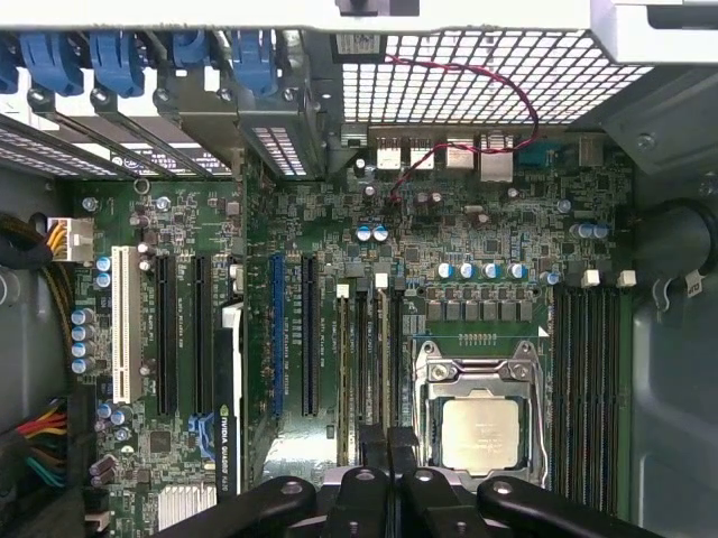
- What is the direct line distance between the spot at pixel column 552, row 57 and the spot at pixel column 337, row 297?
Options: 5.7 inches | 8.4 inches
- 5.7 inches
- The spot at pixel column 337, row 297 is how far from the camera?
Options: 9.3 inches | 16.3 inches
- 9.3 inches
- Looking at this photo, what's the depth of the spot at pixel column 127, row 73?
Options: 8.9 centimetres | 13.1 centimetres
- 13.1 centimetres
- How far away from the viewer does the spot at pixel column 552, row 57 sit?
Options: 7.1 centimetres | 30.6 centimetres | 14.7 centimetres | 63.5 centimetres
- 14.7 centimetres
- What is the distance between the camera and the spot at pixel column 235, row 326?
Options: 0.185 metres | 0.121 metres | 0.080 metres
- 0.185 metres
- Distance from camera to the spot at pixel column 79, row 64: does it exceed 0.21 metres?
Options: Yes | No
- No
